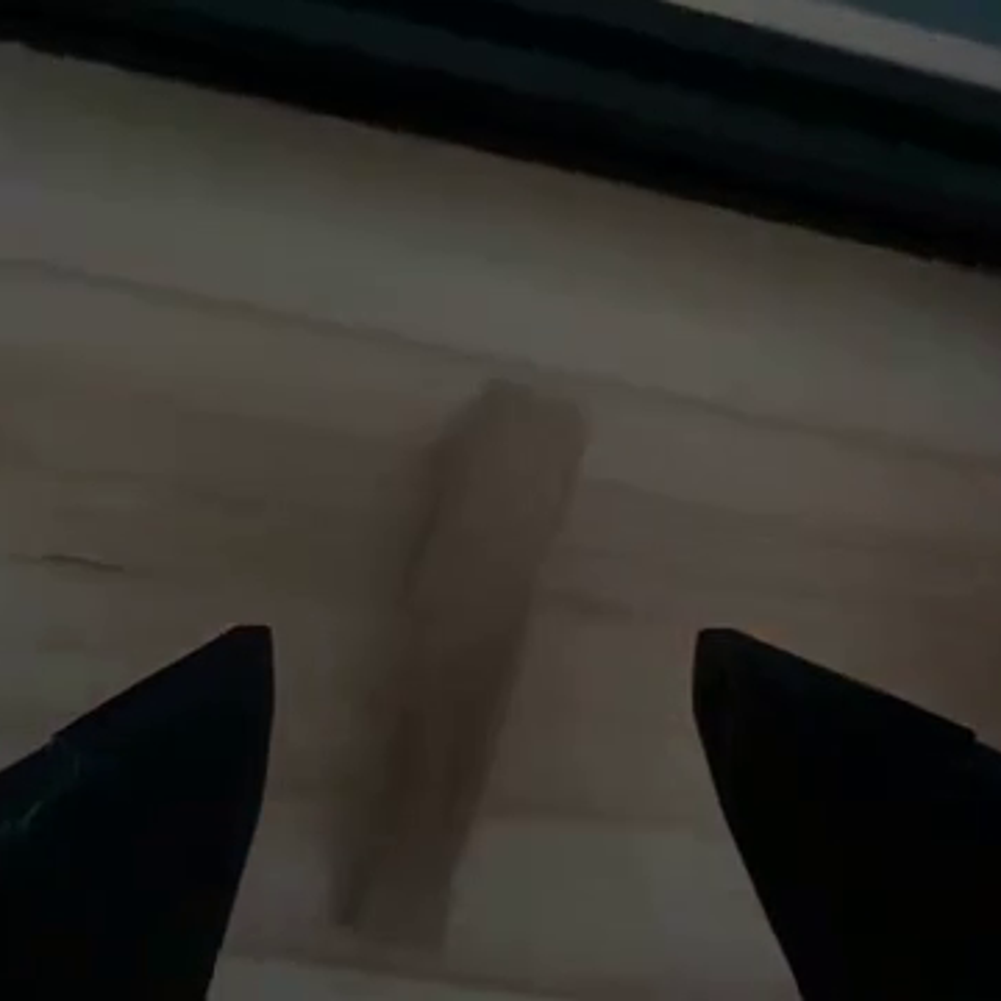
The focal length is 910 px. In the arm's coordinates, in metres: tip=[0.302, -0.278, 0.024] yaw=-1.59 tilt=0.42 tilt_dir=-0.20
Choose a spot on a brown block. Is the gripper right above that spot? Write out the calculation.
Brown block: pixel (468, 560)
Where the gripper would land: (451, 631)
Error right in the picture ≈ 0.003 m
Error up in the picture ≈ 0.011 m
Picture right, in the arm's axes = (cos(yaw), sin(yaw)) = (cos(-1.59), sin(-1.59)) = (-0.019, -1.000)
Picture up, in the arm's axes = (-sin(yaw), cos(yaw)) = (1.000, -0.019)
Move = error right * picture right + error up * picture up = 0.003 * (-0.019, -1.000) + 0.011 * (1.000, -0.019) = (0.011, -0.003) m
Target = tip + move = (0.302, -0.278) + (0.011, -0.003) = (0.313, -0.281) m
Distance to move = sqrt(0.011^2 + (-0.003)^2) = 0.011 m
Lined up (within 0.02 m)? 0.011 < 0.02, so yes
